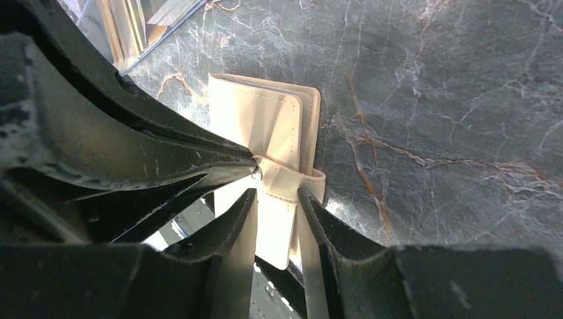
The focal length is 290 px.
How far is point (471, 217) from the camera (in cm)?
10.5
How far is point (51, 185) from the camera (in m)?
0.061
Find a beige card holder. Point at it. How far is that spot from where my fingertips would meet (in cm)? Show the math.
Where the fingertips would meet: pixel (277, 193), depth ≈ 14.9 cm
Beige card holder: pixel (264, 112), depth ≈ 15.2 cm
Forward = object depth - fingertip depth = 15.2 - 14.9 = 0.3 cm
Right of the fingertips ≈ -0.7 cm
Down from the fingertips ≈ -4.2 cm
Total distance = sqrt(forward^2 + right^2 + down^2) = sqrt(0.3^2 + (-0.7)^2 + (-4.2)^2) = 4.3 cm
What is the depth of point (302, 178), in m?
0.147
